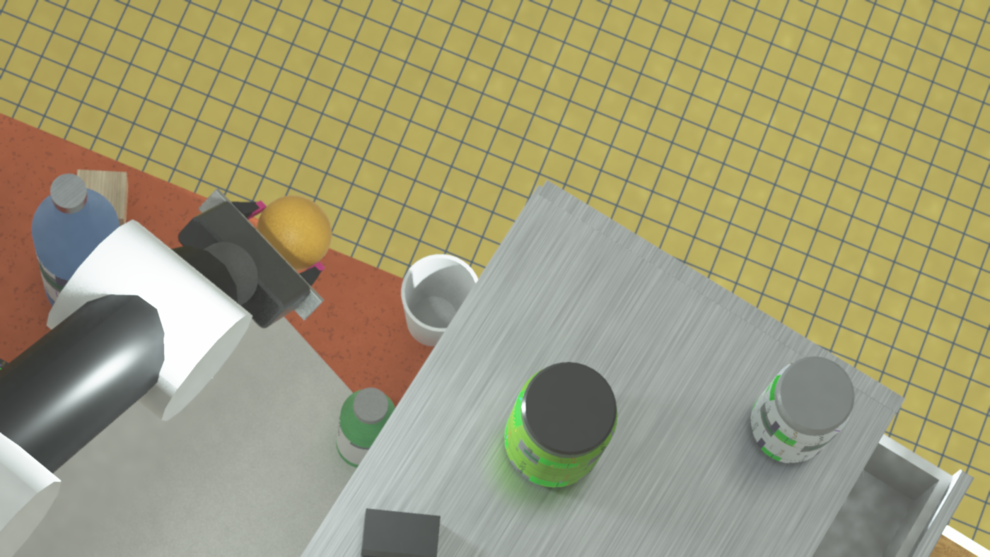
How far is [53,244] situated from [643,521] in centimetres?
63.1

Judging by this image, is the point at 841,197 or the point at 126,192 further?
the point at 841,197

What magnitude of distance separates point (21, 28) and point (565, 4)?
698 millimetres

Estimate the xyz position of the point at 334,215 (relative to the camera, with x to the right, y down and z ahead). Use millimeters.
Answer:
(-202, -80, 3699)

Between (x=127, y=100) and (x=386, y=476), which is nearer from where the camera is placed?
(x=386, y=476)

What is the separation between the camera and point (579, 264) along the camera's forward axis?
2.23 metres

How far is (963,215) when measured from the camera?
3.77m

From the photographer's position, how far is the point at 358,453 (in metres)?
2.65

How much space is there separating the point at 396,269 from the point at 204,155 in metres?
0.28

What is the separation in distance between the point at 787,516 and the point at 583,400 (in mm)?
211

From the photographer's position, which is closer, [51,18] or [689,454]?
[689,454]

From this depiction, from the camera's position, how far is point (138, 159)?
12.126ft

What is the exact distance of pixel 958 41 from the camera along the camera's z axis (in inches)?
150.92

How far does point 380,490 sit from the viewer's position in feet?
7.14

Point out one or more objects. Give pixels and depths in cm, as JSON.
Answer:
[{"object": "block", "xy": [399, 534], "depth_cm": 214.4}, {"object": "jar", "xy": [561, 424], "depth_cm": 208.4}]

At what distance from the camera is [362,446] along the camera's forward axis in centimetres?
261.3

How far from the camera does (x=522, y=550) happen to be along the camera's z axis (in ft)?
7.13

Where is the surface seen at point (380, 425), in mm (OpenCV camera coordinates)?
(-101, 129, 2582)
